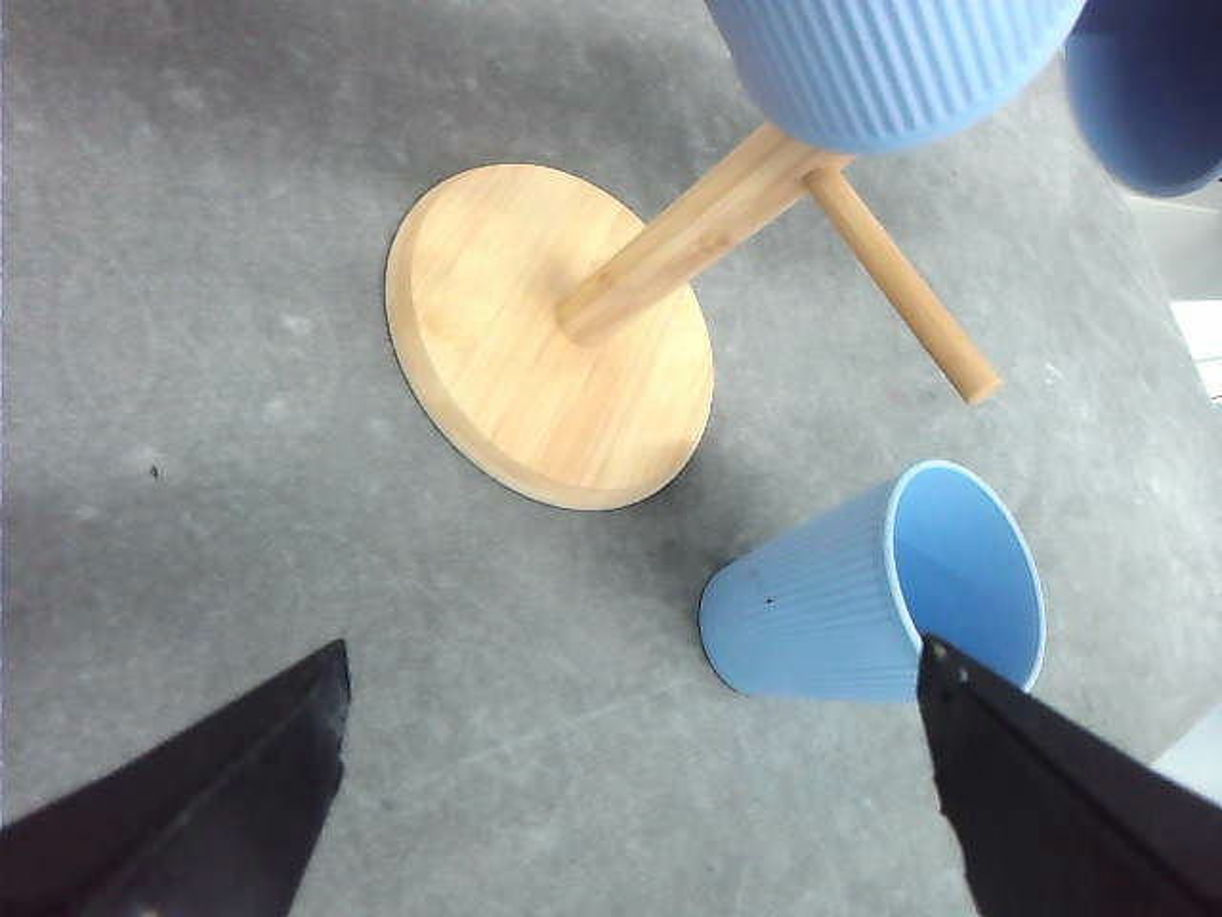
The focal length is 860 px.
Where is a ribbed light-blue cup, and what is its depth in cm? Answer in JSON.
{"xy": [825, 612], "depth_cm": 28.9}
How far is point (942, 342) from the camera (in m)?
0.229
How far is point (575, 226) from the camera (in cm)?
37.4
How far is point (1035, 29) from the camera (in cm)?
15.9
